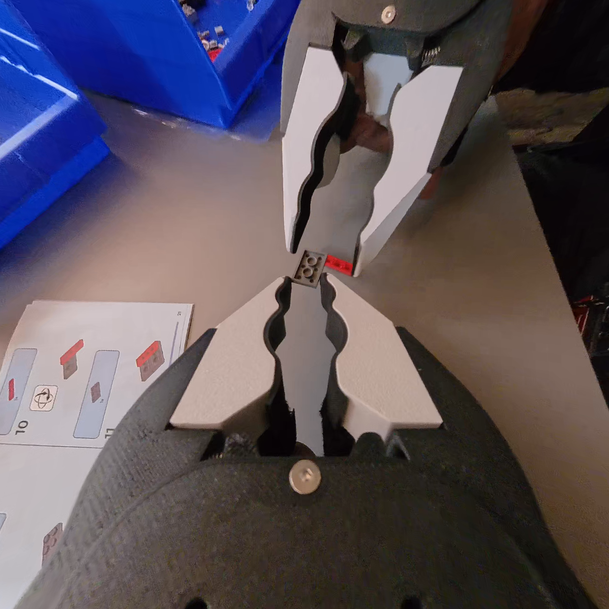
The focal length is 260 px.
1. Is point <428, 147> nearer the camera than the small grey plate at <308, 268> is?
yes
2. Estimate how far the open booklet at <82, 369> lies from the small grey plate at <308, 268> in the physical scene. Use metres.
0.171 m
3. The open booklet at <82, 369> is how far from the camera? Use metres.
0.177 m
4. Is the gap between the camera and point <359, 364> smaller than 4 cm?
no
